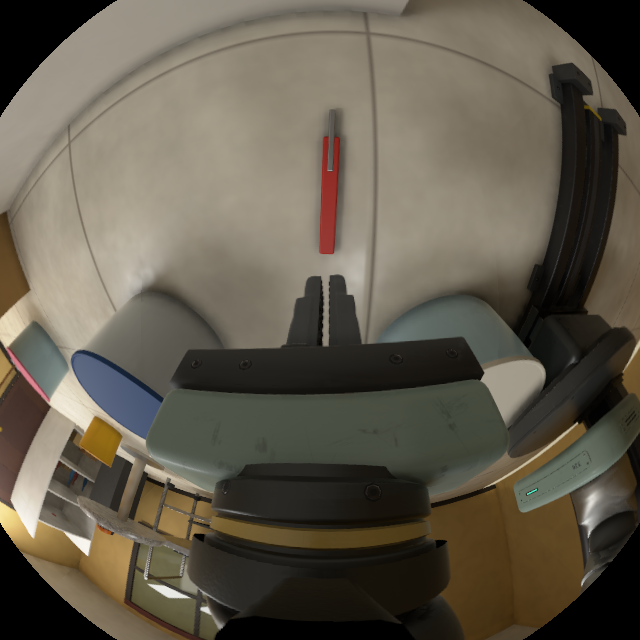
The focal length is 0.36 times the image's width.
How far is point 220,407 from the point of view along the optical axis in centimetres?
5.9

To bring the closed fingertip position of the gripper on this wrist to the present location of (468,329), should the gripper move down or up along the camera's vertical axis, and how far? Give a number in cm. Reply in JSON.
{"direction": "down", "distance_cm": 3.7}

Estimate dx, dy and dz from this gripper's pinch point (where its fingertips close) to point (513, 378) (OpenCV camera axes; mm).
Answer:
(276, 108, 77)

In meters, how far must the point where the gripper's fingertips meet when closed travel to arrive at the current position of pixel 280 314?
0.254

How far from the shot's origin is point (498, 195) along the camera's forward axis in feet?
0.821

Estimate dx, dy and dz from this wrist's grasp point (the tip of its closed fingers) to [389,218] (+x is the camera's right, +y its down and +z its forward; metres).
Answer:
(0.096, -0.124, 0.135)

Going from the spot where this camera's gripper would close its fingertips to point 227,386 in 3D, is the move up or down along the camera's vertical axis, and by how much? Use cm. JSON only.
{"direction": "down", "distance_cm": 4.4}

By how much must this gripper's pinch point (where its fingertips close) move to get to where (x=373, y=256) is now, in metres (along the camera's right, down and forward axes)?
(0.077, -0.074, 0.172)

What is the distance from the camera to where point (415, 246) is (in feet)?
1.050

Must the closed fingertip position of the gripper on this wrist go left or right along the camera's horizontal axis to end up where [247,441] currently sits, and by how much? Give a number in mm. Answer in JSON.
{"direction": "left", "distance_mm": 23}

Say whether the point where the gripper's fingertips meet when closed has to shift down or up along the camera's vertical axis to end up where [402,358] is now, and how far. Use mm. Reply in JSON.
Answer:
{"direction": "down", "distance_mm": 36}

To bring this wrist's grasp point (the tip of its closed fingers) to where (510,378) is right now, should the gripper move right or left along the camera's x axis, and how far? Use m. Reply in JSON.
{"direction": "right", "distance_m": 0.268}

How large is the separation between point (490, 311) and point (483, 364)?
15.6cm

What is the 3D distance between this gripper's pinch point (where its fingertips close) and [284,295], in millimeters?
229

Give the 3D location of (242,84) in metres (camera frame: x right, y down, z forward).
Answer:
(-0.105, -0.320, 0.178)

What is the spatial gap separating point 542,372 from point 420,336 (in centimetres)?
23.0

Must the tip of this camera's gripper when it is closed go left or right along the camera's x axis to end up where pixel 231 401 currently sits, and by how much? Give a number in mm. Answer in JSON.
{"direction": "left", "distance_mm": 31}

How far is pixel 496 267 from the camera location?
0.326 metres

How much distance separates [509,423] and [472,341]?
0.286 m

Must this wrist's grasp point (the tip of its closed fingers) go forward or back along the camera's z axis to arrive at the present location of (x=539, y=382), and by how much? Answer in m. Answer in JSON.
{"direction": "forward", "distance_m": 0.091}
